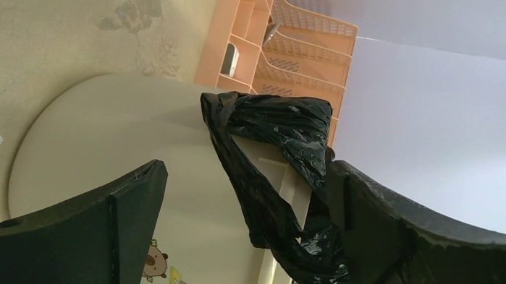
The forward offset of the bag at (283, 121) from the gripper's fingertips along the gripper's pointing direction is 7 centimeters.
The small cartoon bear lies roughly 13 centimeters from the fingertips.
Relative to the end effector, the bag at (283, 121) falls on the right.
